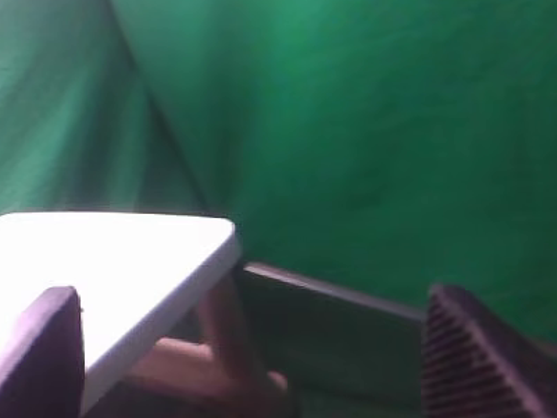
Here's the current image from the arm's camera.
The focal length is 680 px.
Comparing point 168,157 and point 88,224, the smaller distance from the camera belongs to point 88,224.
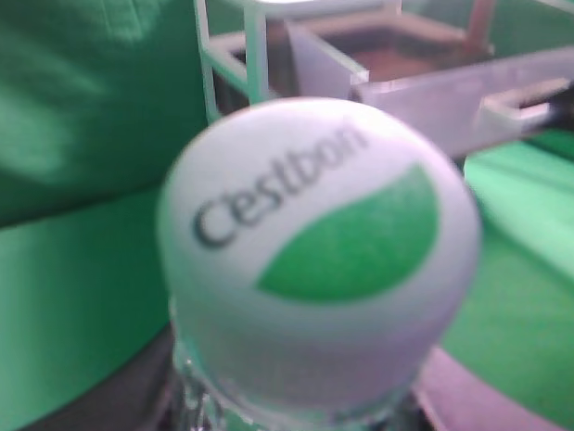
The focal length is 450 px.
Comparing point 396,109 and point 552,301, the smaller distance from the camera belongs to point 396,109.
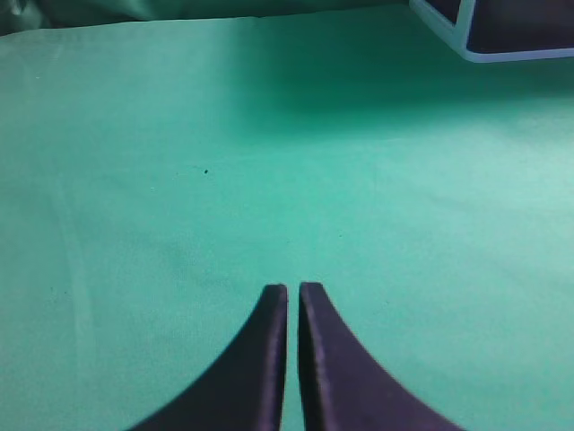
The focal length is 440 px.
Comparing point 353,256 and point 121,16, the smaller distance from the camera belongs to point 353,256.
